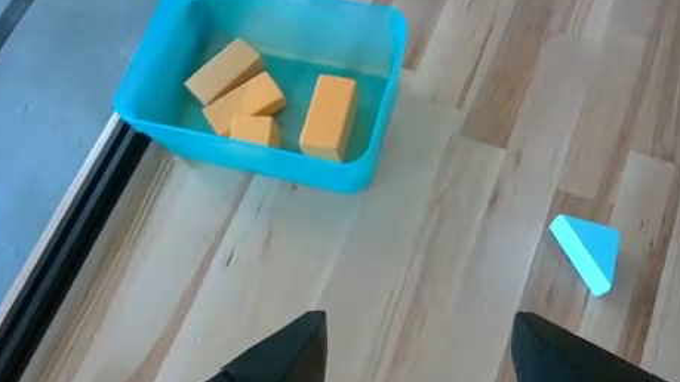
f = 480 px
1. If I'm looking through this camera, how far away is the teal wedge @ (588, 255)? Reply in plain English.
The depth is 31.7 cm.
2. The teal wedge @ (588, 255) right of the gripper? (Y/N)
Y
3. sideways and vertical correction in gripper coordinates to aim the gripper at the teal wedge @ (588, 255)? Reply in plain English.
The gripper should go 12.5 cm to the right and 5.4 cm down.
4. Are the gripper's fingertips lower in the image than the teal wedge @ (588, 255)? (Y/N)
Y.
